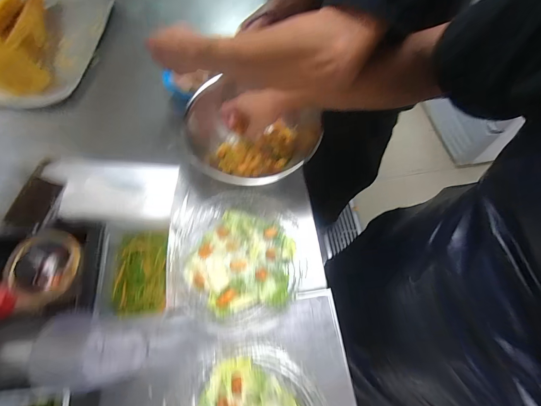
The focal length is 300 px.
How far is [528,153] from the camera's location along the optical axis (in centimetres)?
28.9

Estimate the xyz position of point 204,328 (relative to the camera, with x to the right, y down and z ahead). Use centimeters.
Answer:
(-11.8, 22.5, 54.5)

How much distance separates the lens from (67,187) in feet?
1.77

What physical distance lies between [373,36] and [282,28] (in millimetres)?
112

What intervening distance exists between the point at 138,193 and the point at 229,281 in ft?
0.76

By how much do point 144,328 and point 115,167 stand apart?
11.60 inches

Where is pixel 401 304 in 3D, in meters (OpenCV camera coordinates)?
(0.198, 0.154, 0.460)

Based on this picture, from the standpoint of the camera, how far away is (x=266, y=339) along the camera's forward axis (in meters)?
0.52

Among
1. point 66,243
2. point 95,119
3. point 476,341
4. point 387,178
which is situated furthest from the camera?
point 387,178

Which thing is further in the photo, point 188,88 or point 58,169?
point 188,88

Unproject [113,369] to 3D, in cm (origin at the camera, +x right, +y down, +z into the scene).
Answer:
(-24.7, 26.0, 47.8)

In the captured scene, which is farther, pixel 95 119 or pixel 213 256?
pixel 95 119

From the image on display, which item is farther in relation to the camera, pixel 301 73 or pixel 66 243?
pixel 66 243

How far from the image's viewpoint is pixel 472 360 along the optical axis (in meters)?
0.30

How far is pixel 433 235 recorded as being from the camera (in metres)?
0.38

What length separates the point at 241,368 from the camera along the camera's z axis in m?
0.46

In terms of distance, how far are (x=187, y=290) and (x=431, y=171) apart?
1557 millimetres

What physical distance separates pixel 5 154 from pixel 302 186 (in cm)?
65.0

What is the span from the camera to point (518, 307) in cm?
25.6

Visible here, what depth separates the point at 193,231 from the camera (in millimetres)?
574

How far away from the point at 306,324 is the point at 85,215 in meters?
0.44

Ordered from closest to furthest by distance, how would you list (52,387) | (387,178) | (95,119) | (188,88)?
(52,387)
(188,88)
(95,119)
(387,178)

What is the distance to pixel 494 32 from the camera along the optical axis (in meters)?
0.30
